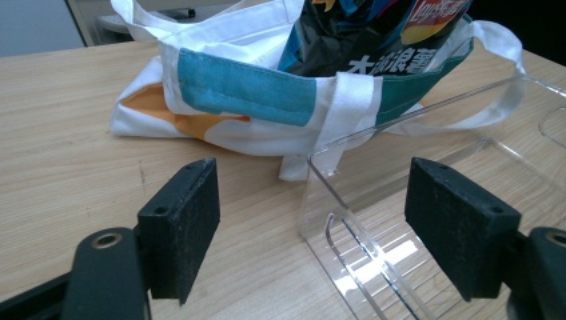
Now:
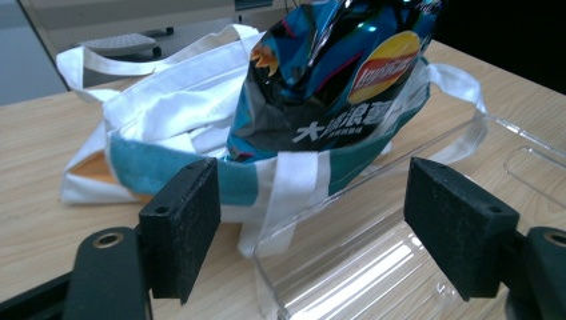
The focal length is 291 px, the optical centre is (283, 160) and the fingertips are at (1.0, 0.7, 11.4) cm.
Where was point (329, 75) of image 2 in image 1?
[390, 1]
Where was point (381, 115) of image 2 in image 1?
[424, 64]
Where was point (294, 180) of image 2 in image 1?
[353, 94]
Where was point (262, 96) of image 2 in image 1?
[316, 31]
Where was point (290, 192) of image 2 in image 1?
[348, 106]
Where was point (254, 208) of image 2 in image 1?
[304, 131]
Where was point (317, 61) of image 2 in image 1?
out of view
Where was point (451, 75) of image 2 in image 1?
[495, 32]
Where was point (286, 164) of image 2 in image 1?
[345, 81]
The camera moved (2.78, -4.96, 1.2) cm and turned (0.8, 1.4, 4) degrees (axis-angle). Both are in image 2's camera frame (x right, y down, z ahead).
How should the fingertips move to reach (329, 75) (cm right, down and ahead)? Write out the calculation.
Same point in image 1: (390, 1)
Lens distortion: small
Corrected for the turn = (390, 1) rotated by (-0.8, -1.4, -4) degrees = (370, 1)
Shift in y = 1 − 75 = -74 px
Pixels from centre = 1 − 160 = -159 px
Depth = (focal length × move down − pixels from centre × move ahead) ÷ shift = (291 × (-4.96) − (-159) × 1.2) ÷ (-74) = (-1443.36 − (-190.8)) ÷ (-74) = -1252.56 ÷ (-74) = 16.9 cm
Right of the camera = (x − centre x) × depth ÷ focal length = (329 − 283) × 16.9 ÷ 291 = 2.7 cm
Down from the camera = (y − centre y) × depth ÷ focal length = (75 − 160) × 16.9 ÷ 291 = -4.9 cm
Offset = (right, down, depth) − fingertips = (2.7, -4.9, 16.9) − (1.0, 0.7, 11.4) = (1.7, -5.6, 5.5) cm
Between the fingers? no
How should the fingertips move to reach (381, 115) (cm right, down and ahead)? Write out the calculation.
Same point in image 1: (424, 64)
Lens distortion: small
Corrected for the turn = (424, 64) rotated by (-0.8, -1.4, -4) degrees = (408, 60)
Shift in y = 60 − 115 = -55 px
Pixels from centre = 60 − 160 = -100 px
Depth = (focal length × move down − pixels from centre × move ahead) ÷ shift = (291 × (-4.96) − (-100) × 1.2) ÷ (-55) = (-1443.36 − (-120)) ÷ (-55) = -1323.36 ÷ (-55) = 24.1 cm
Right of the camera = (x − centre x) × depth ÷ focal length = (381 − 283) × 24.1 ÷ 291 = 8.1 cm
Down from the camera = (y − centre y) × depth ÷ focal length = (115 − 160) × 24.1 ÷ 291 = -3.7 cm
Offset = (right, down, depth) − fingertips = (8.1, -3.7, 24.1) − (1.0, 0.7, 11.4) = (7.1, -4.4, 12.7) cm
Between the fingers? no
